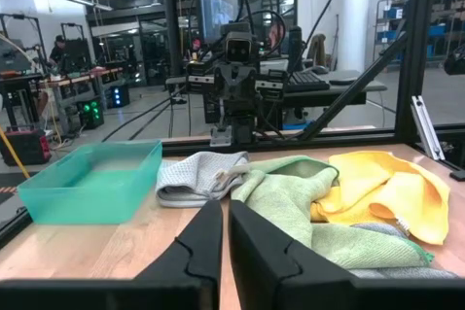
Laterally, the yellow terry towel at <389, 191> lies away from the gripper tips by 25.5 centimetres right.
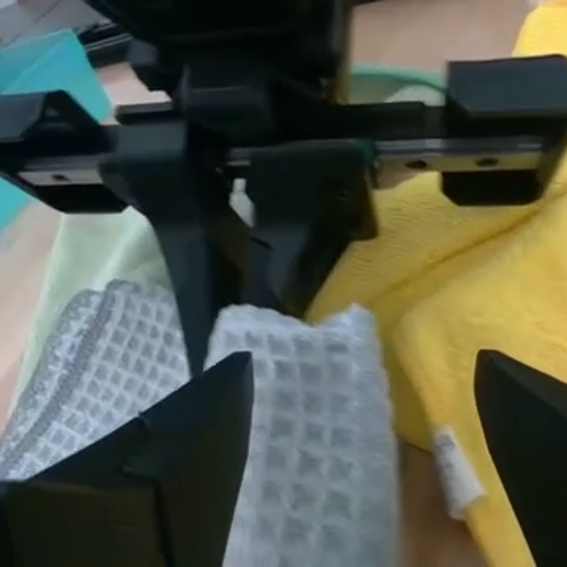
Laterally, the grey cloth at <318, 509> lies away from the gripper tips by 1.0 centimetres left.
